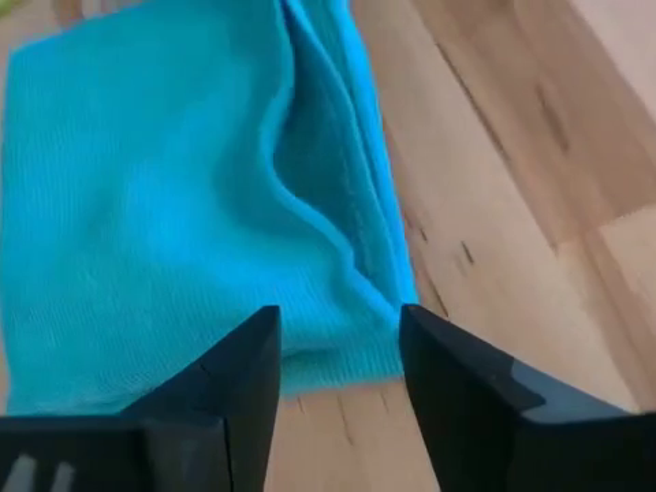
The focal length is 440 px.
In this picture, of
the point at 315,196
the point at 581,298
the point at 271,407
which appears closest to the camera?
the point at 271,407

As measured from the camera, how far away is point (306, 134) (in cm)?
15.8

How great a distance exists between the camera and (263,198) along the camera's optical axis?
6.07 inches

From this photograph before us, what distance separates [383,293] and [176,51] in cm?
13.1

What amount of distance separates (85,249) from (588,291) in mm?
171

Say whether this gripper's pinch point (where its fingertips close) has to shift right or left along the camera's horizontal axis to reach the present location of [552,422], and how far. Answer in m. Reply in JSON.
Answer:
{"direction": "right", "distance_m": 0.026}

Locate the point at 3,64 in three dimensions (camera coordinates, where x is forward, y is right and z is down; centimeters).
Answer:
(20.3, -15.8, -8.8)

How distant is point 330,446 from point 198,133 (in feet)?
0.396

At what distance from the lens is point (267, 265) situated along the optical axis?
14.7cm

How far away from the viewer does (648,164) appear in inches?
5.32

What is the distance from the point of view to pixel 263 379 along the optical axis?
0.078m

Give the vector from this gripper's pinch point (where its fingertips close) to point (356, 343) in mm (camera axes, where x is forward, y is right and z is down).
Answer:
(28, 6, 11)

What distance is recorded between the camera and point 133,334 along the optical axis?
0.150 metres

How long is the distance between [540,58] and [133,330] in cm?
16.4

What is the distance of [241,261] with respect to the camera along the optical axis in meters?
0.149

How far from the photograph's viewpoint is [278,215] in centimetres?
15.1

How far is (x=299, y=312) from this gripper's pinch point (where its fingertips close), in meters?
0.031

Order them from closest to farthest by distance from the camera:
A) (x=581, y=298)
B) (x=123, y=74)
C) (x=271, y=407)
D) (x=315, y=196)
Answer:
(x=271, y=407) → (x=581, y=298) → (x=315, y=196) → (x=123, y=74)

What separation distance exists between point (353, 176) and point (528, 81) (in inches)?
2.53

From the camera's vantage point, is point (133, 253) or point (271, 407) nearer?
point (271, 407)

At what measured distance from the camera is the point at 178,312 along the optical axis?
14.7 centimetres

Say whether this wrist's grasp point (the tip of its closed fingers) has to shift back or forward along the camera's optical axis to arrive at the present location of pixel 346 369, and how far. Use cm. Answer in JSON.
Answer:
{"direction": "forward", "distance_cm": 2.9}

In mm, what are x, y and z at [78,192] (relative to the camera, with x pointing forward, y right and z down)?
(173, -102, -22)

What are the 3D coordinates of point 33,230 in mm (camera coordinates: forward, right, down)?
(174, -122, -6)

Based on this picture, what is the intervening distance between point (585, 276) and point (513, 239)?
0.86 inches

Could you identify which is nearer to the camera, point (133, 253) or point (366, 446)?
point (366, 446)
